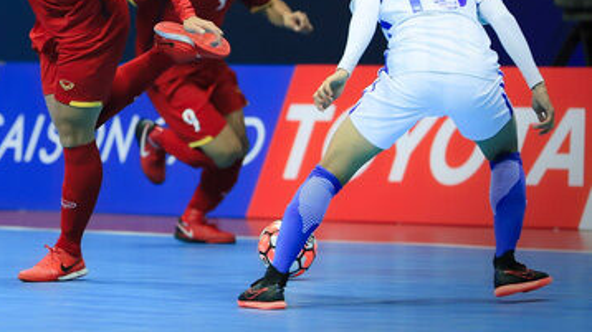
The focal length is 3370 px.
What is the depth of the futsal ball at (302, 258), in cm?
1499.2
